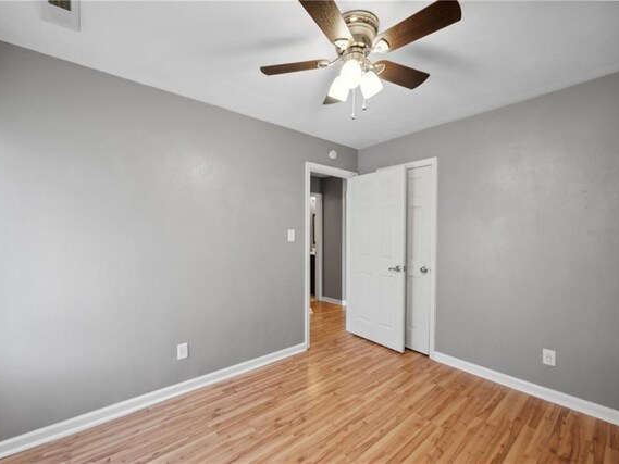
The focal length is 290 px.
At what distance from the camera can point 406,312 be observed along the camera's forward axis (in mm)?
3365

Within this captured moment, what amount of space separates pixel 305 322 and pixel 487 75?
2.81 metres

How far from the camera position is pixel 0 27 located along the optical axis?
1.57m

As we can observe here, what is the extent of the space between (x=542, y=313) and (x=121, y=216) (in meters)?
3.42

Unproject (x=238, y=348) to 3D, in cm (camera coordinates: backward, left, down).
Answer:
(-270, 68, 111)

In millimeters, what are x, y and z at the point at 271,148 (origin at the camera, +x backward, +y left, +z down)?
(-2972, 405, -876)

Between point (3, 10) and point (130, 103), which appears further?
point (130, 103)

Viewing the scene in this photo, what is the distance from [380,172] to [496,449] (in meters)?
2.60

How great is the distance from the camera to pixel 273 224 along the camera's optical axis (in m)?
2.99

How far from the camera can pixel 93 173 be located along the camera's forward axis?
1.96 metres

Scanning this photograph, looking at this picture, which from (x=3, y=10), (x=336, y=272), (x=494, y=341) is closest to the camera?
(x=3, y=10)

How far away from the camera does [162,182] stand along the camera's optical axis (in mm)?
2265

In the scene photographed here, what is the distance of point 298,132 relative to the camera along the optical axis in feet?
10.5

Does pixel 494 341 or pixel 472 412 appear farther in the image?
pixel 494 341

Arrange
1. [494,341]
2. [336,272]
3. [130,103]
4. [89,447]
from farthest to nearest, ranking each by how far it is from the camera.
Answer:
[336,272]
[494,341]
[130,103]
[89,447]

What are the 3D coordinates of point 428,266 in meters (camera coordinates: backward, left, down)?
(-3.15, -1.28, 0.38)

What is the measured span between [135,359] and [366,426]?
177 centimetres

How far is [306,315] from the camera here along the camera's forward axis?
327 centimetres

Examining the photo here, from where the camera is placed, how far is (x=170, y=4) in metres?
1.46

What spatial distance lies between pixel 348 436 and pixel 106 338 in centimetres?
182

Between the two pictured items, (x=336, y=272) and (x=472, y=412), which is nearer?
(x=472, y=412)

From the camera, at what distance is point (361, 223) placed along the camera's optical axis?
3.65 meters

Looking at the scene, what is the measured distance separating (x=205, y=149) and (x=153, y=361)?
1807 millimetres
